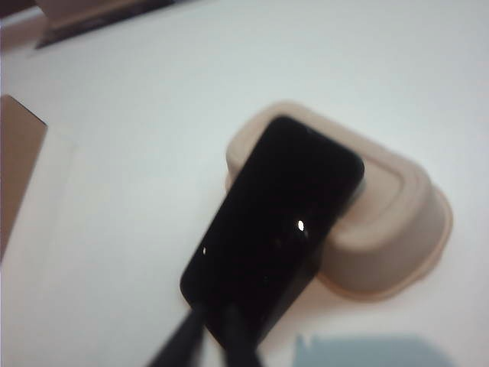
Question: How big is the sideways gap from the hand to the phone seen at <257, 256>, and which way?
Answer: Right: 1.2 cm

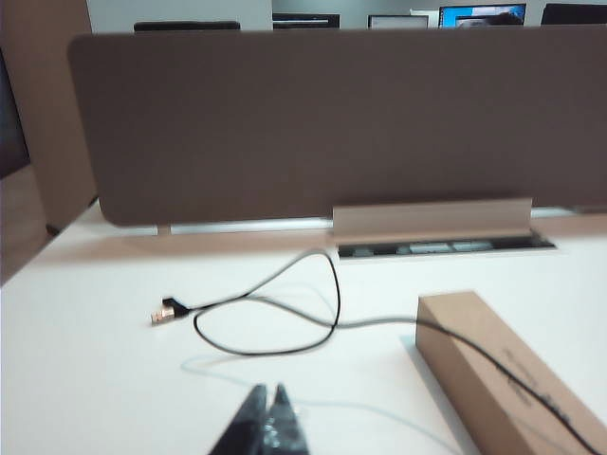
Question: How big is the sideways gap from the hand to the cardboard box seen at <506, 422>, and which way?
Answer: Right: 15.6 cm

